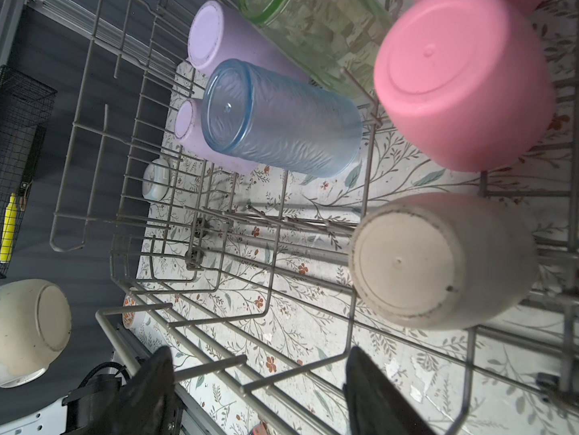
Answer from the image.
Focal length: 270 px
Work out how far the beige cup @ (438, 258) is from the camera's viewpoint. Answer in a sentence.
I'd say 11.8 centimetres.
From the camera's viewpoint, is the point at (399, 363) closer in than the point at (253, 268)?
yes
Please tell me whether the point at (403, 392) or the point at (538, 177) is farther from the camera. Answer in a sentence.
The point at (403, 392) is more distant.
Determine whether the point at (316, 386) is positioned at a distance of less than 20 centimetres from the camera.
no
